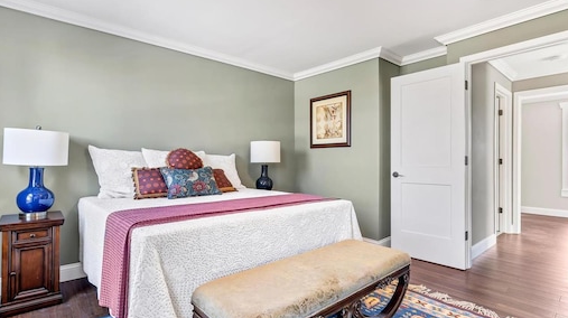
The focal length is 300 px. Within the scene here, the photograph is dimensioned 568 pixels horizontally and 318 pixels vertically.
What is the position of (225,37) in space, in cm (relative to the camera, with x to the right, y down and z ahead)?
(-61, -127, 324)

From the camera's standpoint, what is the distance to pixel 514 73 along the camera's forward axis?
4517mm

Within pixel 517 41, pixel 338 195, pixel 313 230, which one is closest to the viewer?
pixel 313 230

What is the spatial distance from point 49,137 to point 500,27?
3834mm

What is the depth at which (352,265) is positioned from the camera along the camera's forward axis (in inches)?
63.3

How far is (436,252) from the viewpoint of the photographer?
3063 mm

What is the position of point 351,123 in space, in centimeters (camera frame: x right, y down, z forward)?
(88, -45, 388)

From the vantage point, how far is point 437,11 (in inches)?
104

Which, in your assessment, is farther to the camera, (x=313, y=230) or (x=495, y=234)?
(x=495, y=234)

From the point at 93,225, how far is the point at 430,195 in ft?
10.1

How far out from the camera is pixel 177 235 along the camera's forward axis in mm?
1451

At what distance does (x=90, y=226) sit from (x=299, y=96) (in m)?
3.22

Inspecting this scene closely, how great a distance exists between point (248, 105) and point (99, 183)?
78.9 inches

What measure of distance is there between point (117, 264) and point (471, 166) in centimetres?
322

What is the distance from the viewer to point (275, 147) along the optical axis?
3813 millimetres

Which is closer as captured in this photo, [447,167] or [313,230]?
[313,230]

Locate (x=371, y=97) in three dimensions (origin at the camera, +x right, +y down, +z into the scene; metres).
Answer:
(1.07, -0.74, 3.66)

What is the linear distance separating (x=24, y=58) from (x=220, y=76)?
1.82 meters

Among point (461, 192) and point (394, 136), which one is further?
point (394, 136)

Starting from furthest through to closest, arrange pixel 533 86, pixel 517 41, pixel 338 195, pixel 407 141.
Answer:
pixel 533 86, pixel 338 195, pixel 407 141, pixel 517 41

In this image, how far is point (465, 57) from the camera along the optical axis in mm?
2982

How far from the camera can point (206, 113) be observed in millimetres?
3645

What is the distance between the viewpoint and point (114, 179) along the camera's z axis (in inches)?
104
